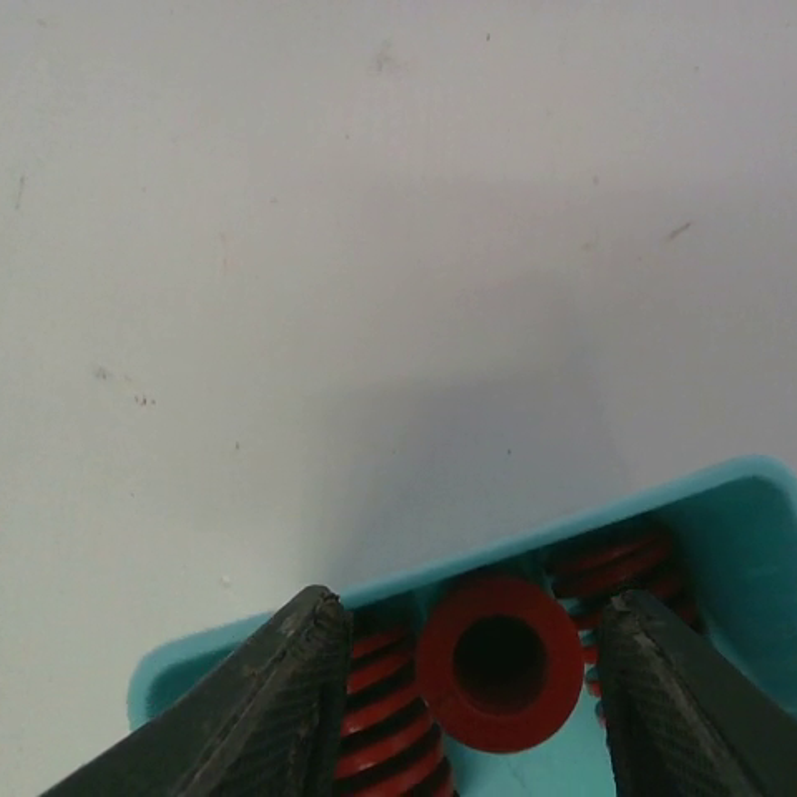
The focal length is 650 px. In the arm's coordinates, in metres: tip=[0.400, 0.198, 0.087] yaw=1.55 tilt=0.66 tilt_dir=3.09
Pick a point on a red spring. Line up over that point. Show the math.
Red spring: pixel (601, 572)
Going straight down, the gripper lands at: (459, 585)
Gap right in the image ≈ 0.029 m
Gap up in the image ≈ 0.005 m
Image right, in the arm's axes = (cos(yaw), sin(yaw)) = (cos(1.55), sin(1.55)) = (0.021, 1.000)
Image up, in the arm's axes = (-sin(yaw), cos(yaw)) = (-1.000, 0.021)
Move = gap right × image right + gap up × image up = 0.029 × (0.021, 1.000) + 0.005 × (-1.000, 0.021) = (-0.004, 0.029) m
New position = tip + move = (0.400, 0.198) + (-0.004, 0.029) = (0.396, 0.227) m
Distance to move = √((-0.004)² + 0.029²) = 0.029 m
Lined up already (within 0.02 m)? 0.029 ≥ 0.02, so no
